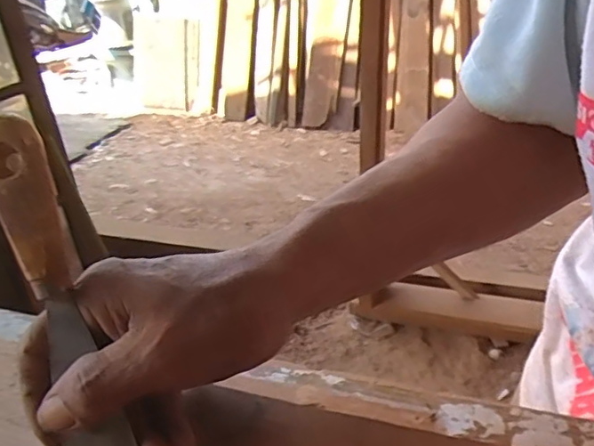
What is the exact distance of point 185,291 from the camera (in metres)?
0.244

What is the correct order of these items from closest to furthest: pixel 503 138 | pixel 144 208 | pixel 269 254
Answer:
pixel 269 254
pixel 503 138
pixel 144 208

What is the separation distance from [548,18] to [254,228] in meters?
2.014

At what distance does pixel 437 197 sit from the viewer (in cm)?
30.0

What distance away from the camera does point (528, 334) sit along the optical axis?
1.595 meters

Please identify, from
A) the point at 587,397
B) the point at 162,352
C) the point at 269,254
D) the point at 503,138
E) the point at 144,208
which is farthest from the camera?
the point at 144,208

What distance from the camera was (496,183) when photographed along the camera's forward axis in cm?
32.3

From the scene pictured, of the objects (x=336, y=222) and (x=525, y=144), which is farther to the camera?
(x=525, y=144)

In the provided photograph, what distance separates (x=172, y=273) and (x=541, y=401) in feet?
1.304

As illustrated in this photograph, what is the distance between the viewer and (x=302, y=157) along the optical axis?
9.510 feet

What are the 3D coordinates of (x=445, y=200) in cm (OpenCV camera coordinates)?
(8.1, -1.2, 30.5)

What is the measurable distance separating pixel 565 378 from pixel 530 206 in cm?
16.3

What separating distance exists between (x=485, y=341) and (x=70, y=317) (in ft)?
4.839

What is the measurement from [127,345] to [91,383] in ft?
0.068

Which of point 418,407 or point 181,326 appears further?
point 418,407

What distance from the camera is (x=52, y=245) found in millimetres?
243

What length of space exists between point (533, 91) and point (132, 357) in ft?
0.779

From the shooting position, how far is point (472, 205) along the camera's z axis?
0.319 m

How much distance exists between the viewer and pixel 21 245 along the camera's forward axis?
243 mm

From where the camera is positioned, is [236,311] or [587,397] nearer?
[236,311]

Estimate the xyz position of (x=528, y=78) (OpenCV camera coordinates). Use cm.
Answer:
(11.9, -7.4, 29.0)

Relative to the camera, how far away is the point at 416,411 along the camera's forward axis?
1.086 feet

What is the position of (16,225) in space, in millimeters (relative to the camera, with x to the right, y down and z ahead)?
(-124, 1, 243)
